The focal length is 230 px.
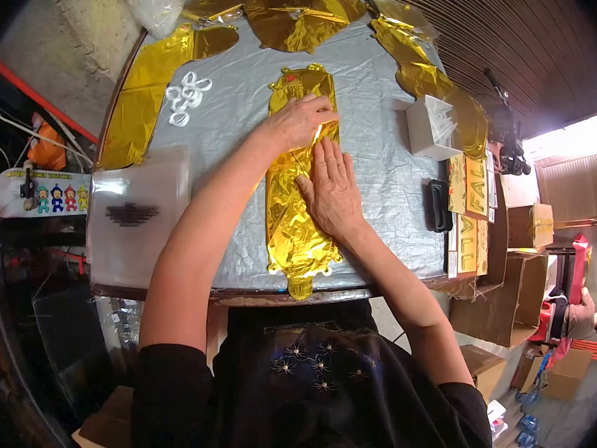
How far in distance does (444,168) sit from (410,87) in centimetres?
21.5

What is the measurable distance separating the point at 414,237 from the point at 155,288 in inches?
17.57

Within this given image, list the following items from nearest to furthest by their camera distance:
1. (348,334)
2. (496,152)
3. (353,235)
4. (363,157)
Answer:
(348,334) < (353,235) < (363,157) < (496,152)

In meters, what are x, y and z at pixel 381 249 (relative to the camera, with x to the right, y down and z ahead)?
(0.127, 0.039, 0.338)

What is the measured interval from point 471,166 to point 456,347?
400 millimetres

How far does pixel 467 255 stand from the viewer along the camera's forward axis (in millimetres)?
429

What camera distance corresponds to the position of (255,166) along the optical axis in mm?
317

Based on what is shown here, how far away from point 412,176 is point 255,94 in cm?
35.6

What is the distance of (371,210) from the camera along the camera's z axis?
409 millimetres

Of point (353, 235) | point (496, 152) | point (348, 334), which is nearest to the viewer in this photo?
point (348, 334)

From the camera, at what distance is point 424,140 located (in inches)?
16.91

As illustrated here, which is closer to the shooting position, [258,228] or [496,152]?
[258,228]

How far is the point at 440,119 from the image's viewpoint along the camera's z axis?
14.70 inches

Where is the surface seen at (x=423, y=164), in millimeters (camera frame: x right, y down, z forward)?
(273, -130, 437)

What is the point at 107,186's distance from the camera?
1.017 feet

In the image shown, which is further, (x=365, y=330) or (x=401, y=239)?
(x=401, y=239)

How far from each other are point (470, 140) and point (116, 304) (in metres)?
1.470

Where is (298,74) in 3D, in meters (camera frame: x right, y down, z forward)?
(0.000, -0.305, 0.401)

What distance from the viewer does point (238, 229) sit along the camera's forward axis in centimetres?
36.8

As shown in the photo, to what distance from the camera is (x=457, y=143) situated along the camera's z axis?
1.286 ft

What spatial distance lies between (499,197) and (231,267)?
1322mm

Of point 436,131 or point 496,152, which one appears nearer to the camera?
point 436,131

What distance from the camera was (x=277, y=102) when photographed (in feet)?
1.284
